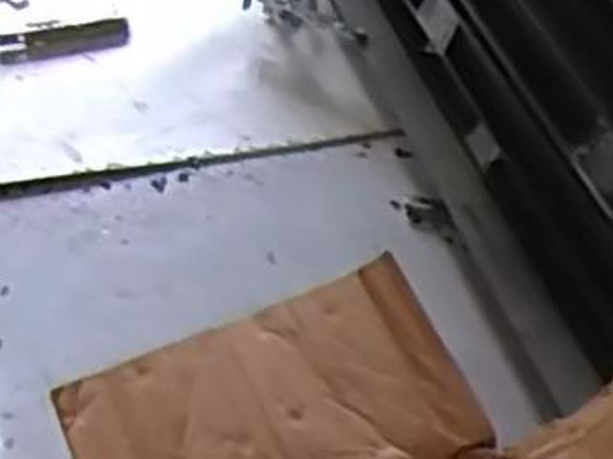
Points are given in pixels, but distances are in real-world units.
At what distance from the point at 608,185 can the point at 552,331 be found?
216mm

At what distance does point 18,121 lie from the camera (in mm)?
1167

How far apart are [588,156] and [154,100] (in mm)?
531

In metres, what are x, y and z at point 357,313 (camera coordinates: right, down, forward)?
(0.035, 0.059, 0.832)

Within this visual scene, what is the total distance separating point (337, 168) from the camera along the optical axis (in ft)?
3.758

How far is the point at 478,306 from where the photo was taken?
103.9 centimetres

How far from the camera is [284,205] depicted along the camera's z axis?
44.36 inches

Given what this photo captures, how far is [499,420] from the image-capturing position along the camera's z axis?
989 mm

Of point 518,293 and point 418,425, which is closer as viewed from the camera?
point 418,425

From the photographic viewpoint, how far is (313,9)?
125.1 cm

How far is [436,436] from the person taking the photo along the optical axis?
794 mm

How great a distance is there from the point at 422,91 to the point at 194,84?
0.798 feet

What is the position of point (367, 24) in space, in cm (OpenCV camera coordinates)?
(6.1, -20.5, 117.0)

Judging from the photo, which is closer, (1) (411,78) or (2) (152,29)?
(1) (411,78)

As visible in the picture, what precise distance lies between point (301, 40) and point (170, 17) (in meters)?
0.150

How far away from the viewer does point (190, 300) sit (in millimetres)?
1062

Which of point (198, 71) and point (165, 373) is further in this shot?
point (198, 71)

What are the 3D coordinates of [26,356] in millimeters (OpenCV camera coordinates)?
(-243, 111, 1002)

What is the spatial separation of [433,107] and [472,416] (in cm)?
40.5

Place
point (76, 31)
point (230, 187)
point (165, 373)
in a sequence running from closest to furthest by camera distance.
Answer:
1. point (165, 373)
2. point (230, 187)
3. point (76, 31)

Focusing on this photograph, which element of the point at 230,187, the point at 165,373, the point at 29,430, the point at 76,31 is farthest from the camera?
the point at 76,31

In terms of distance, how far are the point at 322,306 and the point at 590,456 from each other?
204 mm

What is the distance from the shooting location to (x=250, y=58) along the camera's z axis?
1.229 m
